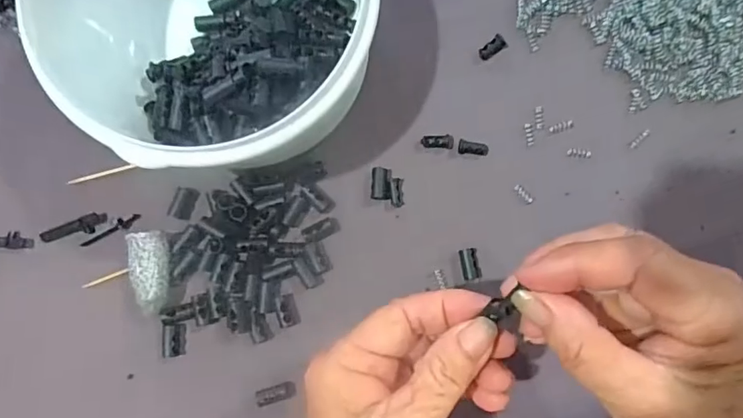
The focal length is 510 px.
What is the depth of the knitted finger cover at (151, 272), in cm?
28.3
